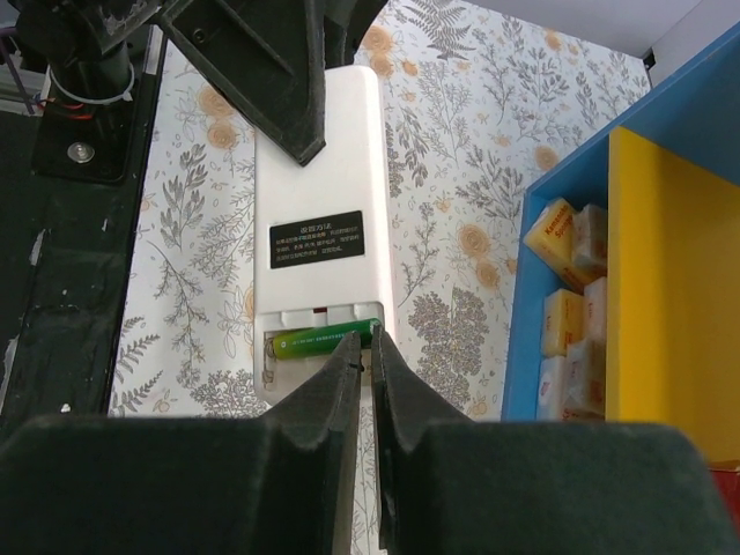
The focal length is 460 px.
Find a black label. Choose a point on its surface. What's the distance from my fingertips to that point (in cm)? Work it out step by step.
Where the fingertips would meet: pixel (366, 341), depth ≈ 14.9 cm
Black label: pixel (330, 237), depth ≈ 16.6 cm
Ahead = object depth - fingertip depth = 16.6 - 14.9 = 1.7 cm
Right of the fingertips ≈ -1.3 cm
Down from the fingertips ≈ -3.6 cm
Total distance = √(ahead² + right² + down²) = √(1.7² + (-1.3)² + (-3.6)²) = 4.2 cm
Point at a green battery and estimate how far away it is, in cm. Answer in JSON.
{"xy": [315, 341], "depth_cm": 15.9}
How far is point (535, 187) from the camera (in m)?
0.534
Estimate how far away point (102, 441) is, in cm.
3.3
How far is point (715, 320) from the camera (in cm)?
38.0
